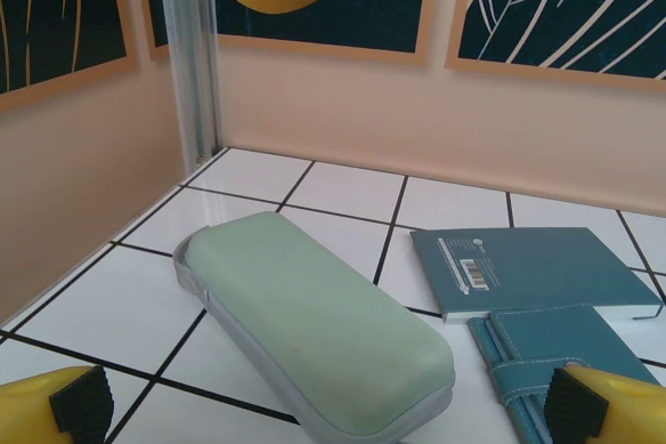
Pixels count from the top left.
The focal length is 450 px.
(1) Horizontal alignment with the mint pencil case at (363,373) requires moving which way, left or right? Return JSON.
Solution: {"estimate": "right"}
(2) What's the depth of the teal notebook at (481,271) in this frame, in m? Return JSON.
Solution: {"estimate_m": 0.315}
(3) How deep is the teal wallet at (525,345) relative to the fingertips, in the gripper's pointing direction, in m? Return JSON.
Solution: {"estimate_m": 0.130}
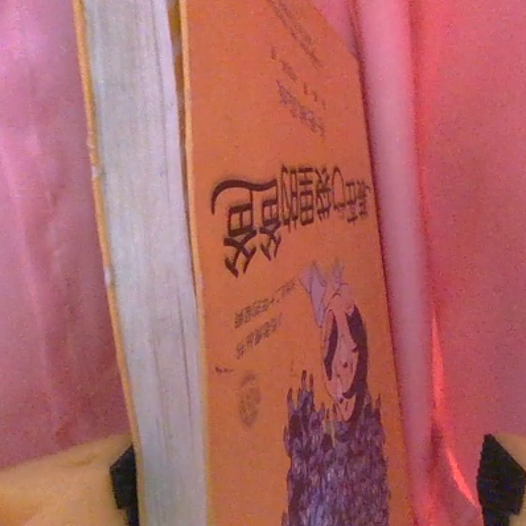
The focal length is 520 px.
(4) Horizontal alignment with the book at (235,185) requires moving which way, left or right? Return JSON.
Solution: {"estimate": "left"}
(5) What's the depth of the book at (235,185) in this frame, in m? Return JSON.
Solution: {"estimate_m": 0.091}
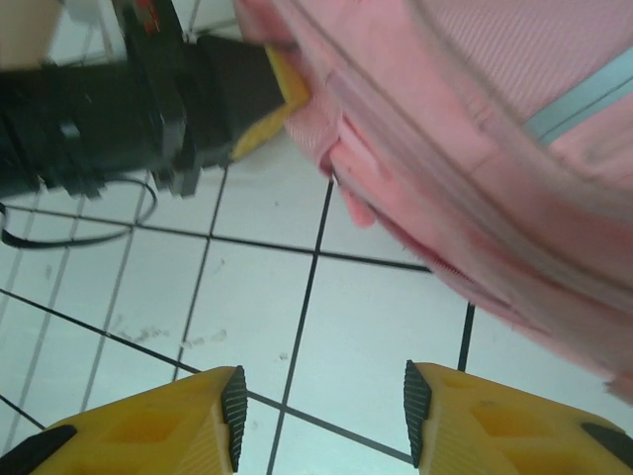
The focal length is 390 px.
(6) Horizontal alignment with the bag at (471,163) requires moving which way, left or right? Return JSON.
Solution: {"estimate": "right"}
(7) What's the depth of the bag in this frame, in m? Return JSON.
Solution: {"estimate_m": 0.142}
